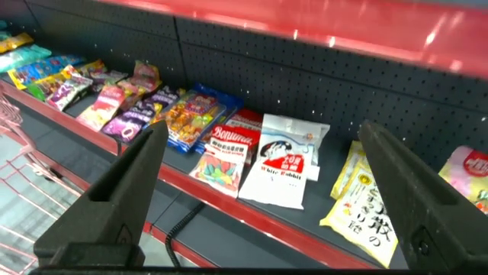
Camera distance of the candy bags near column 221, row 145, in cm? 61.1 centimetres
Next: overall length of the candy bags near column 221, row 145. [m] 0.172 metres
